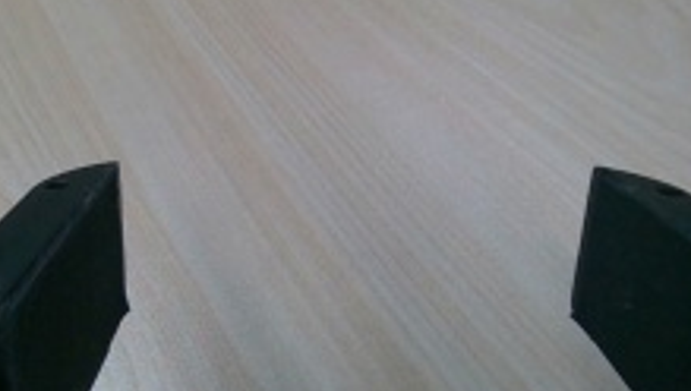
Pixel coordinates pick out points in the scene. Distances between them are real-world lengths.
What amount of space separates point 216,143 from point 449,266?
0.222 ft

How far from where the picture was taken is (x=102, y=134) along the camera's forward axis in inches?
7.14

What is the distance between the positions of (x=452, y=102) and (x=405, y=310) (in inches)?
2.39

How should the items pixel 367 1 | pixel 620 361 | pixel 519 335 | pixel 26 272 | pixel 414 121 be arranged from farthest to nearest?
pixel 367 1
pixel 414 121
pixel 519 335
pixel 620 361
pixel 26 272

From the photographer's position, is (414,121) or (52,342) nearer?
(52,342)

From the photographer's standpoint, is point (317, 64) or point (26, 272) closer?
point (26, 272)

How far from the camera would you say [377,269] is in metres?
0.154

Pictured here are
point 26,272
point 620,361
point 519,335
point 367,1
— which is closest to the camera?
point 26,272

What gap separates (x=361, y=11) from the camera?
20.4 cm

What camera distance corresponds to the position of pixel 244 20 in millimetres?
205

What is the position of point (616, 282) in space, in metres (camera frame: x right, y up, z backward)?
(0.035, -0.011, -0.094)

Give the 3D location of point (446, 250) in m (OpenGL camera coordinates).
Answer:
(0.022, -0.012, -0.156)

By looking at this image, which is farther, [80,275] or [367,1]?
[367,1]

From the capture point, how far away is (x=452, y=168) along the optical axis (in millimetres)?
169

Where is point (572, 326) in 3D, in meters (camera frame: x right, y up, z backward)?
(0.045, -0.026, -0.145)

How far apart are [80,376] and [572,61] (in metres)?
0.152

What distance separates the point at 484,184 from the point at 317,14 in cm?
7.7

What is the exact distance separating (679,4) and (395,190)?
0.335 ft

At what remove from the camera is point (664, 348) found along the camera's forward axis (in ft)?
0.277

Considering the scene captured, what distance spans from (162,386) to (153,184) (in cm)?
5.3

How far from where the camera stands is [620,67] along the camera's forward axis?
0.608ft

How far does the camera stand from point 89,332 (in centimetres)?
8.6

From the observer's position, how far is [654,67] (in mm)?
185
